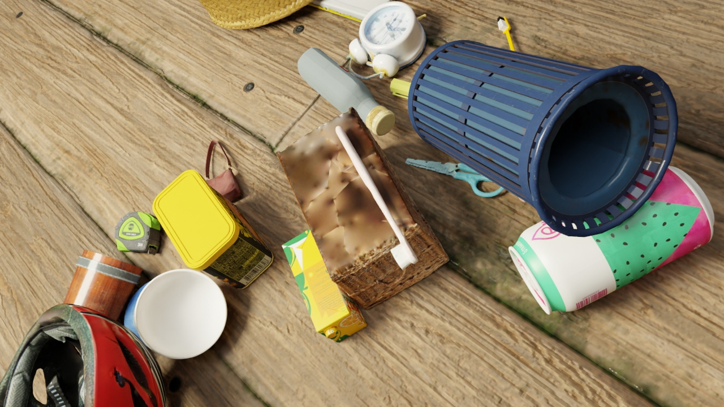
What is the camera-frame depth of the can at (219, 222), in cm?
65.3
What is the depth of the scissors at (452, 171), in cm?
62.7
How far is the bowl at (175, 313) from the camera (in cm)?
63.2
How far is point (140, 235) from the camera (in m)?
0.726
